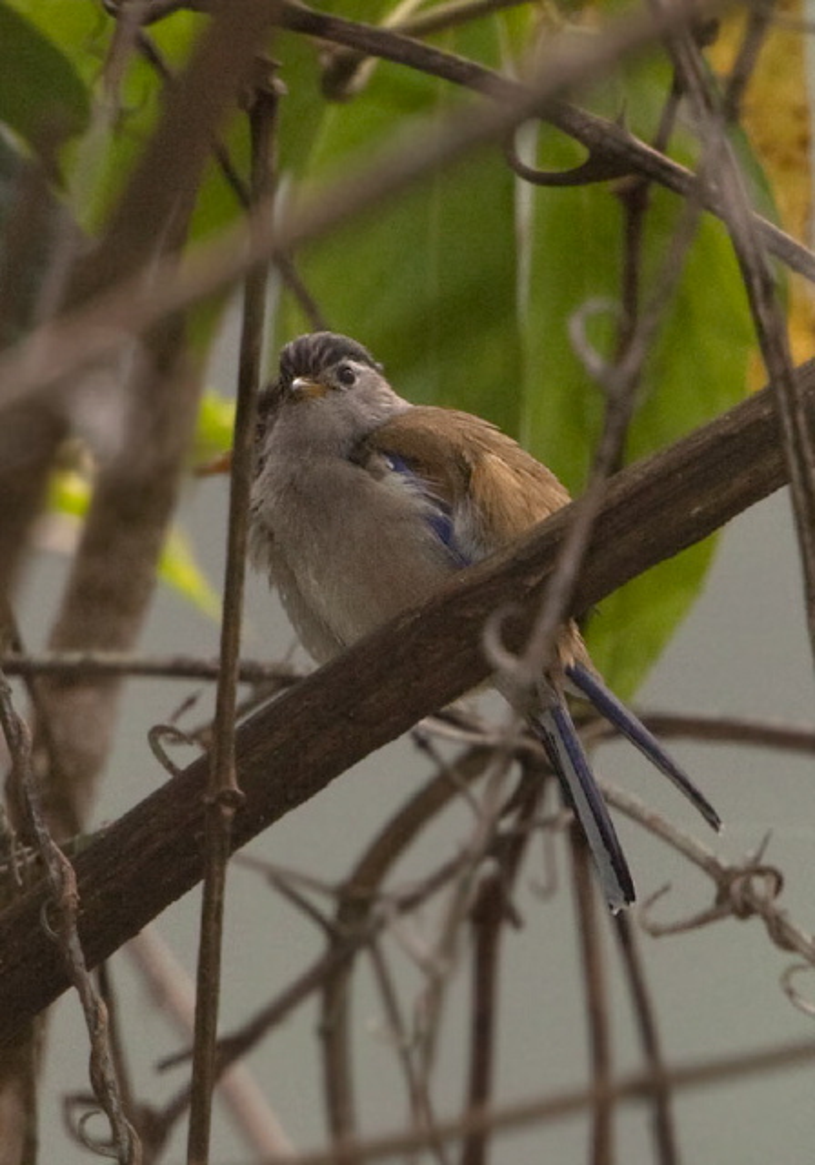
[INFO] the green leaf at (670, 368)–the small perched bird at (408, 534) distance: 7.1 cm
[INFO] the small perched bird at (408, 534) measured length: 15.0 cm
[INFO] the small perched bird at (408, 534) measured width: 6.7 cm
